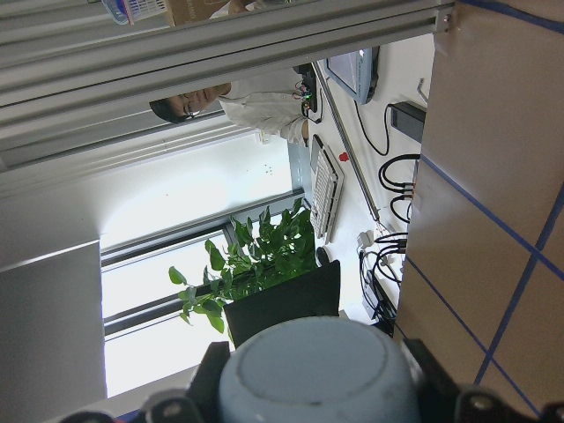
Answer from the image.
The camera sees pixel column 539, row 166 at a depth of 45.3 centimeters.
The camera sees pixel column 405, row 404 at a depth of 11.0 centimeters.
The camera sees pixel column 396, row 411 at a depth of 10.7 centimeters.
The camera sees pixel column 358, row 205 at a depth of 116.8 centimeters.
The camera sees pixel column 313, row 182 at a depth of 145.9 centimeters.
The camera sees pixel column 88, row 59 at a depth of 39.1 centimeters.
